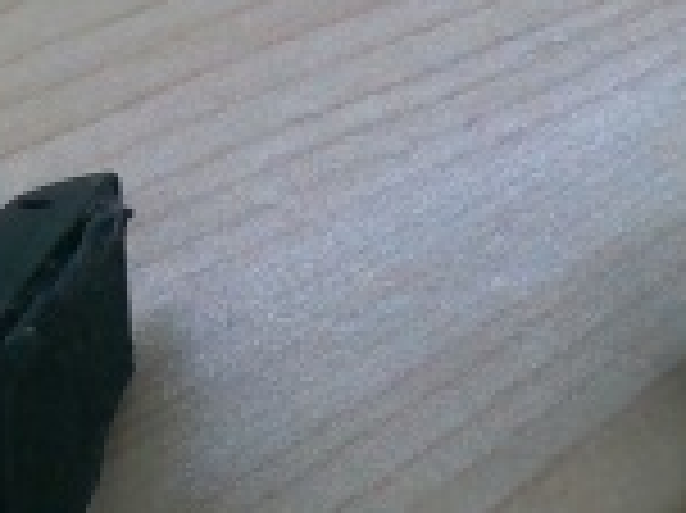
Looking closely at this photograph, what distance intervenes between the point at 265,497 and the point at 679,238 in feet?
0.268

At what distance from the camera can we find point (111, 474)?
127 millimetres

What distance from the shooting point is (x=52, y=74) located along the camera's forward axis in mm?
171

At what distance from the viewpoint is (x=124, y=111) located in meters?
0.172

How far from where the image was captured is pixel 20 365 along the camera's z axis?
0.229 ft

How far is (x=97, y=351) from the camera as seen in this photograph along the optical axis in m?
0.091

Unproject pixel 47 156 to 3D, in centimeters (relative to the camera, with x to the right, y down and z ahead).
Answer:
(-4.8, -1.6, 15.8)

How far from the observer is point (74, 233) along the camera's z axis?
8.7 centimetres

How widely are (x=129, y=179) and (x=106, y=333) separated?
0.236ft

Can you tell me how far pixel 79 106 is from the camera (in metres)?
0.168

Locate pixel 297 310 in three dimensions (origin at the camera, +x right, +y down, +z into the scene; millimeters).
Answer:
(-7, 8, 157)

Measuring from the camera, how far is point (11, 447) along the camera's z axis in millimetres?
69

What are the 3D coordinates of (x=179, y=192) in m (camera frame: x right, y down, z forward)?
(-0.027, -0.011, 0.163)

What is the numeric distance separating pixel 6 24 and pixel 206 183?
0.160ft

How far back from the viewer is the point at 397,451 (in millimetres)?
146

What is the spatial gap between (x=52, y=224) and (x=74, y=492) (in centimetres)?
2.3

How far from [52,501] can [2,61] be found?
0.112 metres
